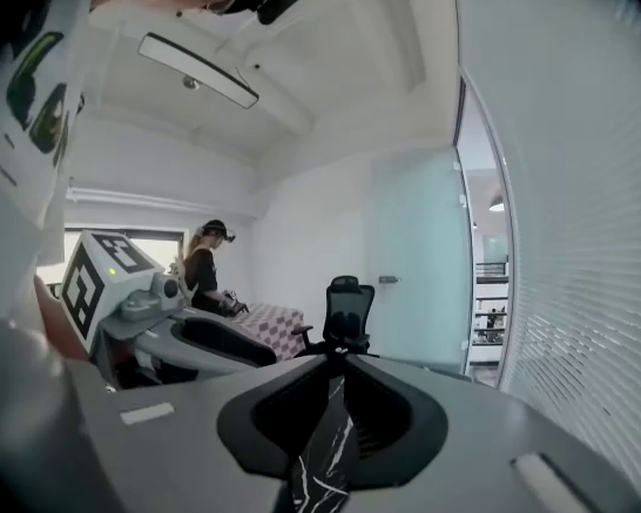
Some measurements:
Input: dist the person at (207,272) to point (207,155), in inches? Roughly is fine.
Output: The distance is about 85 in.
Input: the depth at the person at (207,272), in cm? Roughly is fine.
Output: About 129 cm.
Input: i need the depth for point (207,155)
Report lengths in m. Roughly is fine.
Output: Maybe 2.34 m.
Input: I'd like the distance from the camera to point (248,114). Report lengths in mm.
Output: Estimated at 2119 mm.
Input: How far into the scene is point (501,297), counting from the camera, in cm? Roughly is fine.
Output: 131 cm from the camera.
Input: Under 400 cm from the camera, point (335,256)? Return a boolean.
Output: true
